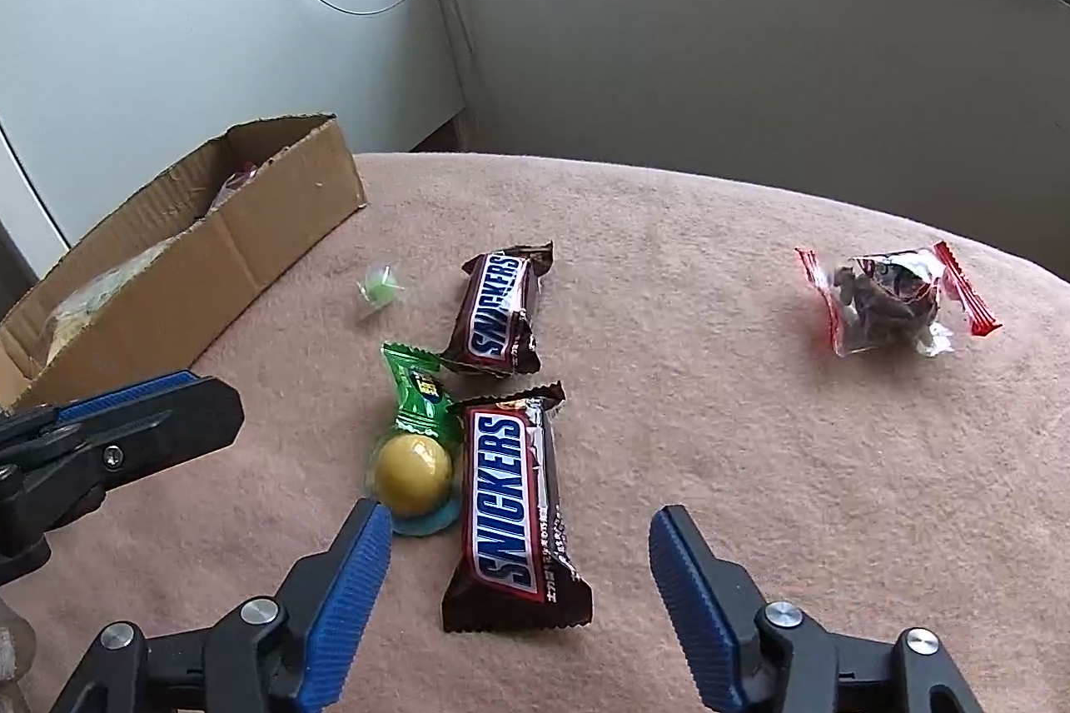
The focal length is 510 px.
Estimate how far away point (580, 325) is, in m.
0.204
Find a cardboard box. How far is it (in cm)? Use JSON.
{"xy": [167, 314], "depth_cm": 21.1}
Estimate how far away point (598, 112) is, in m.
0.673
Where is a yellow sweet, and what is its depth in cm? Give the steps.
Location: (412, 469)
Opposite edges: (412, 434), (412, 516)
Size in pixels = 516 - 434 = 82 px
Physical size ≈ 2.6 cm
Distance = focal length × physical size / size in pixels = 510 × 2.6 / 82 = 16.2 cm
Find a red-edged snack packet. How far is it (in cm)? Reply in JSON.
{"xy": [884, 299], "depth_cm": 15.7}
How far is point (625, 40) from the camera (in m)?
0.566
